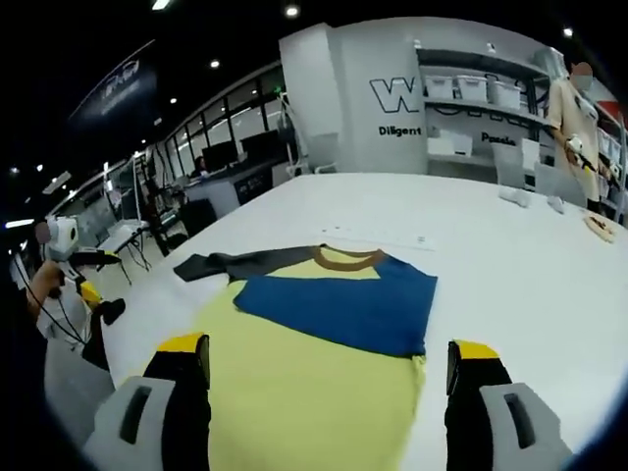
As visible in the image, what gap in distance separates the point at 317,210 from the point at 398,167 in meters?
2.12

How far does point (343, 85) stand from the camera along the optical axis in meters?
1.99

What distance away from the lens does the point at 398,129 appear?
2.09 m

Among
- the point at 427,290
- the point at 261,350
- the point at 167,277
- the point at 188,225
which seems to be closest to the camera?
the point at 261,350

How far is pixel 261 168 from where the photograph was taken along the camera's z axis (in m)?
2.24

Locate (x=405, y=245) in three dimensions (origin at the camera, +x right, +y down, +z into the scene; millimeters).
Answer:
(162, -1, 399)

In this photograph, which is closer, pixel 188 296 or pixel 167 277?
pixel 188 296

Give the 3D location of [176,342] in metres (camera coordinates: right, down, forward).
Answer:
(-0.075, 0.048, 0.076)

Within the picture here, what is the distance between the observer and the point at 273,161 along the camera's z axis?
7.774ft

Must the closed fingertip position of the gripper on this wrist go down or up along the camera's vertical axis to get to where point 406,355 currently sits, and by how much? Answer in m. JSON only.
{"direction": "down", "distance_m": 0.073}

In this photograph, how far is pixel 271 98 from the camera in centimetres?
291.3

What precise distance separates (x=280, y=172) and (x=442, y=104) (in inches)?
81.02

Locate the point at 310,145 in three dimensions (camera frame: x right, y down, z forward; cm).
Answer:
(-17.9, -119.2, 225.2)

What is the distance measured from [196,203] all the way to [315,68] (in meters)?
2.24

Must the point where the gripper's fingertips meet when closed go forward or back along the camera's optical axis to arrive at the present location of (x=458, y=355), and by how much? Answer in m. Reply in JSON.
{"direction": "back", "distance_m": 0.050}

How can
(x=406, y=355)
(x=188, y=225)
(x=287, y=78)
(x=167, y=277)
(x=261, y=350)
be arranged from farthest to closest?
(x=188, y=225) → (x=287, y=78) → (x=167, y=277) → (x=261, y=350) → (x=406, y=355)

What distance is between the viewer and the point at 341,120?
2.11 metres

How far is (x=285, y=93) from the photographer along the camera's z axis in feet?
6.84

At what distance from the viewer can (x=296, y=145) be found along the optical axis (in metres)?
2.37

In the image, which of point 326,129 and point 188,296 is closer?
point 188,296

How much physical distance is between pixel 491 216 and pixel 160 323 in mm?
844

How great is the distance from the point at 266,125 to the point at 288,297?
3859 millimetres

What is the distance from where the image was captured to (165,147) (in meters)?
4.62

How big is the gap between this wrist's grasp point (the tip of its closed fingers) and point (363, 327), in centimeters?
13.8

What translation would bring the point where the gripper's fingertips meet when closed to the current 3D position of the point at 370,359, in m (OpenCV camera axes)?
(0.041, 0.077, 0.085)

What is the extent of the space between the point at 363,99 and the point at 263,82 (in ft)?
6.78

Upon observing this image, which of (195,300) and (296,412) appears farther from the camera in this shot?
(195,300)
